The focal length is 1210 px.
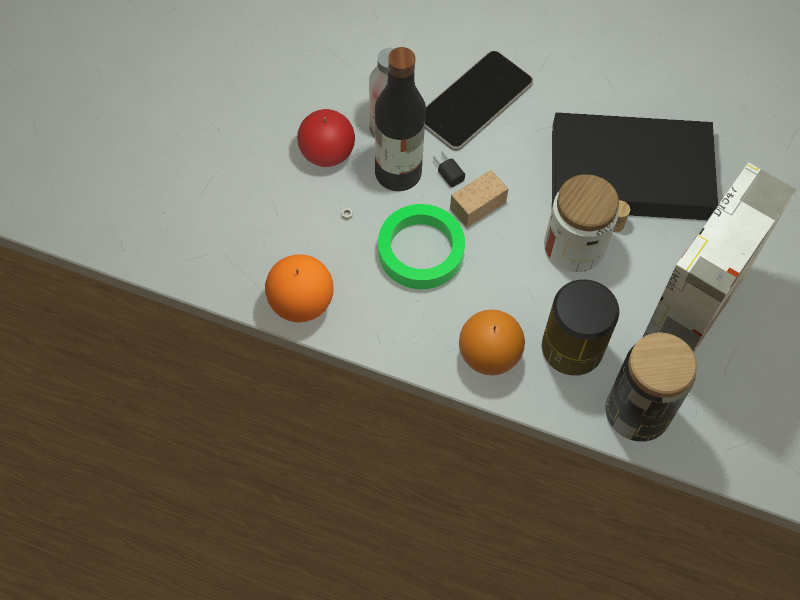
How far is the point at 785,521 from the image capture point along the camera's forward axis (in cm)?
135.6

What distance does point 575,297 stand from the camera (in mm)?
1344

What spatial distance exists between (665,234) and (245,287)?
524mm

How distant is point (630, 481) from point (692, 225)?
30.54 inches

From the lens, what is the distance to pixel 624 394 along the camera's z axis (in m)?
1.309

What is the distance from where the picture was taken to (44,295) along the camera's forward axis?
231.3cm

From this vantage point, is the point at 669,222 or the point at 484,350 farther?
the point at 669,222

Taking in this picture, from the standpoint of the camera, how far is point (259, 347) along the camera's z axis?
2272mm

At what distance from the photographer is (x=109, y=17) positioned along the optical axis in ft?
5.403

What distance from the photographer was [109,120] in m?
1.571

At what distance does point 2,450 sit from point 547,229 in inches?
46.97

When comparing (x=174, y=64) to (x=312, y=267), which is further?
(x=174, y=64)

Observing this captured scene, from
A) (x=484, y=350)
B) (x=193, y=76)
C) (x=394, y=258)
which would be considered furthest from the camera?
(x=193, y=76)

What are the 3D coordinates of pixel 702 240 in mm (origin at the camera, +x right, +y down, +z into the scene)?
(318, -62, 1270)

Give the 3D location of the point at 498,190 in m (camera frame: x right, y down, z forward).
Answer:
(0.122, -0.135, 1.494)

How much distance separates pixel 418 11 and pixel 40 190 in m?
0.560

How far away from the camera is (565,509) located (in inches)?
84.35

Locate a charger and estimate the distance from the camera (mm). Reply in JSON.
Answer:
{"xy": [450, 171], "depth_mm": 1522}

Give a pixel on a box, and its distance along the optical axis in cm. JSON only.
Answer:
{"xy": [478, 198], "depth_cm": 148.8}
